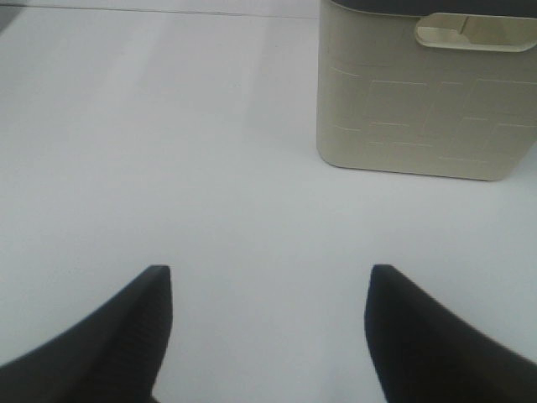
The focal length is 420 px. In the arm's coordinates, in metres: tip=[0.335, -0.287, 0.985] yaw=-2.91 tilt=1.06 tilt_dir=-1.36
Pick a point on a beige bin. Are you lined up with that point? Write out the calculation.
Beige bin: at (419, 109)
Spot straight below the gripper: below the image
Offset right in the image ≈ 0.150 m
Offset up in the image ≈ 0.252 m
Image right, in the arm's axes = (cos(yaw), sin(yaw)) = (cos(-2.91), sin(-2.91)) = (-0.973, -0.230)
Image up, in the arm's axes = (-sin(yaw), cos(yaw)) = (0.230, -0.973)
Move = offset right × image right + offset up × image up = 0.150 × (-0.973, -0.230) + 0.252 × (0.230, -0.973) = (-0.088, -0.280) m
Target = tip + move = (0.335, -0.287) + (-0.088, -0.280) = (0.247, -0.567) m
Distance to move = √((-0.088)² + (-0.280)²) = 0.294 m
Lined up (within 0.02 m)? 0.294 ≥ 0.02, so no
